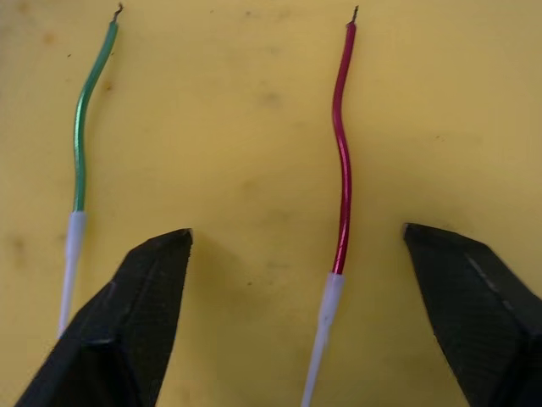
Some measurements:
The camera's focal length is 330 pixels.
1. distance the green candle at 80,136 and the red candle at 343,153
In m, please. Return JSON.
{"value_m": 0.091}
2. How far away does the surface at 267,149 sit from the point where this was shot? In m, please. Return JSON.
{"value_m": 0.109}
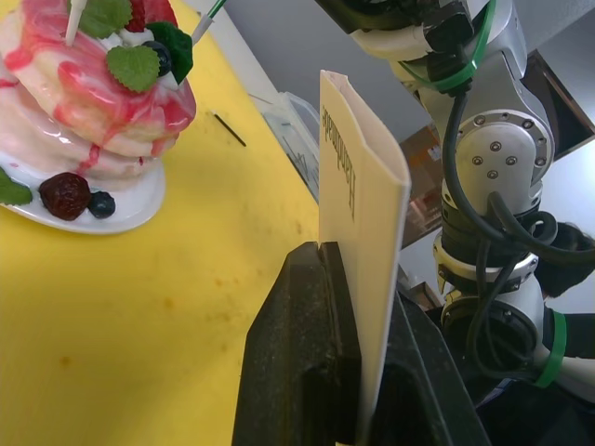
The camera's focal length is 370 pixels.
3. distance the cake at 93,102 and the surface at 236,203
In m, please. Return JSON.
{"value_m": 0.171}
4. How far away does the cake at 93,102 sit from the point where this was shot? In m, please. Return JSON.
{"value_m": 0.146}
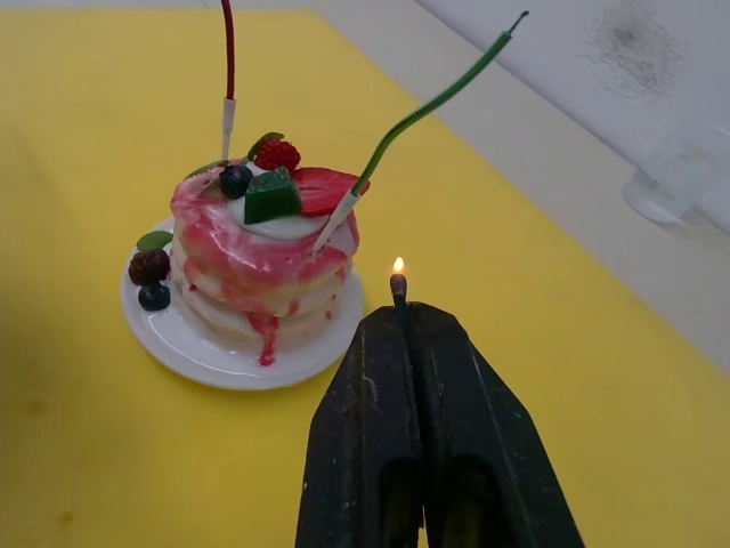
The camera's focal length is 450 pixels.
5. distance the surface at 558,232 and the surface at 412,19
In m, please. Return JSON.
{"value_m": 0.465}
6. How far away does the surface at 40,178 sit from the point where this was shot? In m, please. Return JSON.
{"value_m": 0.258}
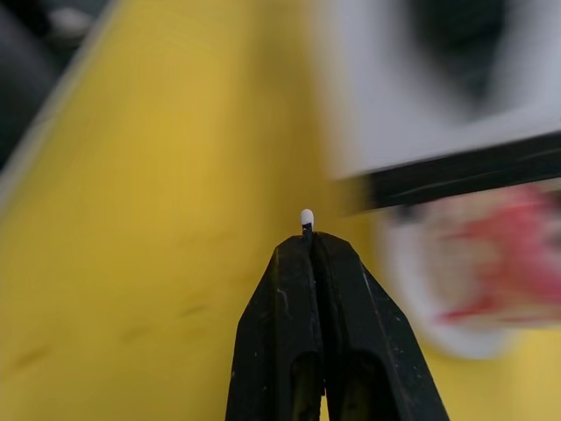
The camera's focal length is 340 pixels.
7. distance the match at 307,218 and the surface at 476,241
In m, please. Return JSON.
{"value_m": 0.107}
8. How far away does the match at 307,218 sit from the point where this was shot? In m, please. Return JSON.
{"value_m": 0.107}
